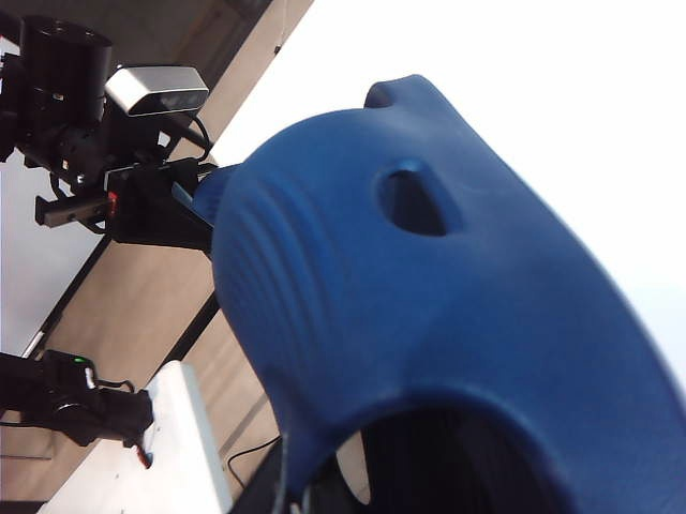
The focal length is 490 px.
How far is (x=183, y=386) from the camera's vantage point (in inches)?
25.32

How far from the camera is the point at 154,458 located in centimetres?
61.5

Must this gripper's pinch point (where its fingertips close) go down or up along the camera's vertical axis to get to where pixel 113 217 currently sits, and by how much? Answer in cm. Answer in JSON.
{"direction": "up", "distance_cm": 6.5}

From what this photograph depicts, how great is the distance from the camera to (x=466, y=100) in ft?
1.592

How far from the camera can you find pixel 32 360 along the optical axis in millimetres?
582

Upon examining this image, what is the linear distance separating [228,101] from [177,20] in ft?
1.656

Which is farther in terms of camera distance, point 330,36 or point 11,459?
point 11,459

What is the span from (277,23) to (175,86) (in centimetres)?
248.3

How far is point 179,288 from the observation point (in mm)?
2355

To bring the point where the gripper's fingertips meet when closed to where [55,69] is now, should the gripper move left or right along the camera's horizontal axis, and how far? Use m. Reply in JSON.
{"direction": "left", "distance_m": 0.201}

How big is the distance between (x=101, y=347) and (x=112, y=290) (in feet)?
1.118

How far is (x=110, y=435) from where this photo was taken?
0.620 metres

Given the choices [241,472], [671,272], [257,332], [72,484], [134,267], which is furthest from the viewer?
[134,267]

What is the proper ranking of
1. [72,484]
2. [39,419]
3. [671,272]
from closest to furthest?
[671,272] < [39,419] < [72,484]

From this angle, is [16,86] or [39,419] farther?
[39,419]

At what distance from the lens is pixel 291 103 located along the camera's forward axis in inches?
27.78

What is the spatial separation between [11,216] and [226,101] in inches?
68.26

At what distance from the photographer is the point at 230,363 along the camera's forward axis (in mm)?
1857

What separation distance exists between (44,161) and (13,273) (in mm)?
961

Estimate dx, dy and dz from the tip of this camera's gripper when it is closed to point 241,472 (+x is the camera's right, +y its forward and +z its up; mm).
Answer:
(-346, 1522, -681)

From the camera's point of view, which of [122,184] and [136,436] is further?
[136,436]

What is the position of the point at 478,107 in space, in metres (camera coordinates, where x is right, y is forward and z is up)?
(0.125, 0.472, 0.143)

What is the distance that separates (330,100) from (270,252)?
57.6 cm

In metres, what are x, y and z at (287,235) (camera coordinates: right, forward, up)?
(-0.013, 0.102, 0.004)

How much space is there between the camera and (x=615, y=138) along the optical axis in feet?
1.222

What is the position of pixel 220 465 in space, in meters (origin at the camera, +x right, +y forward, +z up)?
(-0.150, 0.571, -0.245)

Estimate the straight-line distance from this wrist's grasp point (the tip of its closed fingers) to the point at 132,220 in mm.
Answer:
314
